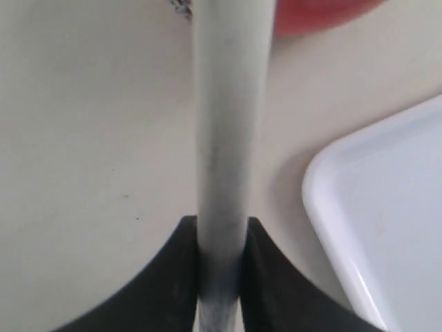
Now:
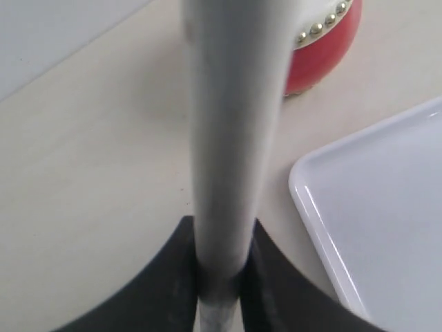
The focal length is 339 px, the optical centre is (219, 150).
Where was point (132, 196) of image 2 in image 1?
[54, 203]
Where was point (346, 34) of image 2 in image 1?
out of view
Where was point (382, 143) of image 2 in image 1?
out of view
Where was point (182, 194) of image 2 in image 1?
[133, 200]
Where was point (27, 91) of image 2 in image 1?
out of view
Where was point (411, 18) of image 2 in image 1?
out of view
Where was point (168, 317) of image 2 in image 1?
on the gripper
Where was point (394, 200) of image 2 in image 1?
out of view
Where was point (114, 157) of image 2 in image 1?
[11, 139]
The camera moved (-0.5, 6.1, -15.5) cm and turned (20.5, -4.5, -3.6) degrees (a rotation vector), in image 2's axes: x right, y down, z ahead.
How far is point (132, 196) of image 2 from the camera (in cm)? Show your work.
Match in image 1: (54, 203)
Lens distortion: small
With the camera's turn undone = (54, 203) rotated by (-20.5, 4.5, 3.6) degrees = (61, 325)
Parallax in y = 325 − 196 = 129 px
Pixels from centre = 325 − 150 = 175 px
Depth = (focal length × move down − pixels from centre × move ahead) ÷ parallax = (339 × 6.1 − 175 × (-15.5)) ÷ 129 = (2067.9 − (-2712.5)) ÷ 129 = 4780.4 ÷ 129 = 37.1 cm
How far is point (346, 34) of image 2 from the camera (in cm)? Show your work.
Match in image 1: out of view, so can't triangulate
Depth by eye ≈ 28.5 cm
